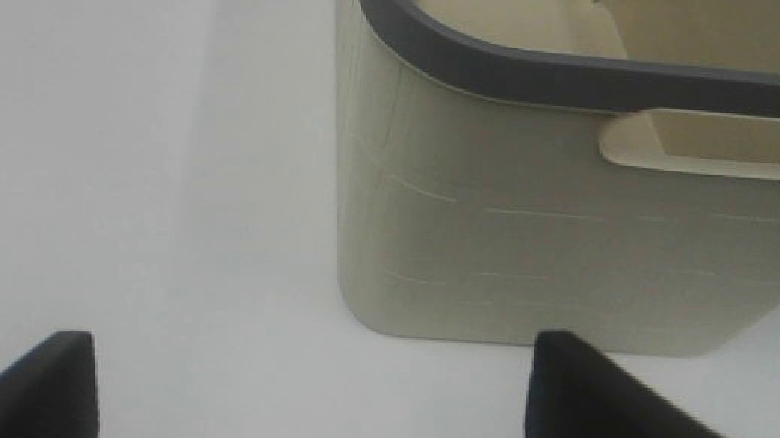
required lateral move for the beige bin located at (x=541, y=231): right
the beige bin located at (x=541, y=231) distance along gripper axis: 17.7 cm
